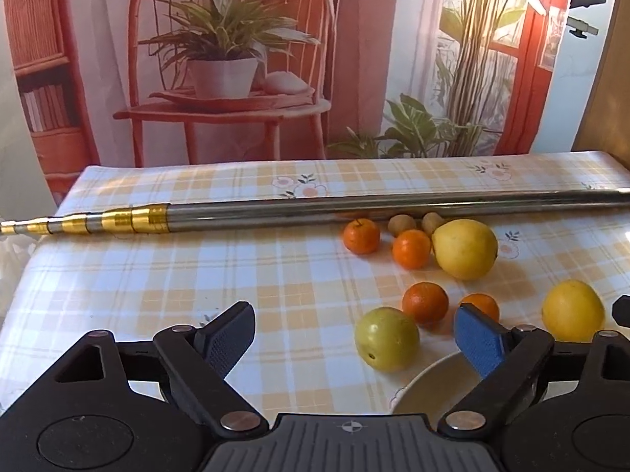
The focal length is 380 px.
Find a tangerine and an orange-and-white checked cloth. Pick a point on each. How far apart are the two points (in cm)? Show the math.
Tangerine: at (360, 235), depth ≈ 35.2 cm
Orange-and-white checked cloth: at (307, 288), depth ≈ 32.4 cm
Offset in the image plane ≈ 6.5 cm
Depth offset = 35.2 - 32.4 = 2.8 cm
Total distance = √(offset in the image plane² + depth offset²) = √(6.5² + 2.8²) = 7.1 cm
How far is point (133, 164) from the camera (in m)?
0.76
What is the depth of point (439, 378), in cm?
24.1
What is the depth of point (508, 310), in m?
0.32
